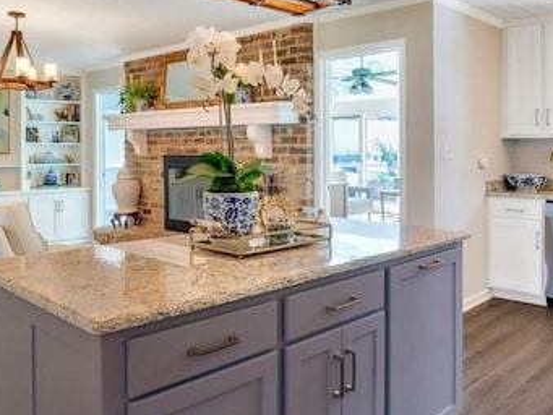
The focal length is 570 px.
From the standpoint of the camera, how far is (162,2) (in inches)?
172

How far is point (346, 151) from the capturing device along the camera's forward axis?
509 cm

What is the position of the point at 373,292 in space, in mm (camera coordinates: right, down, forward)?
(360, 309, 2112)

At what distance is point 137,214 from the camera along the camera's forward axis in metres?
6.81

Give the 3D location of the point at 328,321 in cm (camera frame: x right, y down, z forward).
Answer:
(18, 38, 193)

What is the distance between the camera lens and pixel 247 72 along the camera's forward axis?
2.05 m

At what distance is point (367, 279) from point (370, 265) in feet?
0.18

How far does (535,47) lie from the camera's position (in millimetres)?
4677

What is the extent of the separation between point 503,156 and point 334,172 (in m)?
1.53

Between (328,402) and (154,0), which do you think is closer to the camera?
(328,402)

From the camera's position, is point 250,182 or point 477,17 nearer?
point 250,182

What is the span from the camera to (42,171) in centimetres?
788

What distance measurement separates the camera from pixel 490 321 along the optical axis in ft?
13.9

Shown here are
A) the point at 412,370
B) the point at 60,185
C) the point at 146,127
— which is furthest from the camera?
the point at 60,185

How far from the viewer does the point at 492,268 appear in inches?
190

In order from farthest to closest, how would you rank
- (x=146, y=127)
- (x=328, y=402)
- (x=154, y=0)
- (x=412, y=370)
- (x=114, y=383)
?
(x=146, y=127) → (x=154, y=0) → (x=412, y=370) → (x=328, y=402) → (x=114, y=383)

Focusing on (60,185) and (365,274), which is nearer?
(365,274)

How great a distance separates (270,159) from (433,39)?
183 centimetres

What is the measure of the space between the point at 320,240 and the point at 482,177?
9.35 ft

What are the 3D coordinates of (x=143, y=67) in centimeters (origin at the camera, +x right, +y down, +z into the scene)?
(-154, -164, 660)

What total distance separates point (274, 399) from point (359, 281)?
516 millimetres

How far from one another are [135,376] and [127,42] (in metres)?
5.21

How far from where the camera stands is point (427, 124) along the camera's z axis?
4097 millimetres
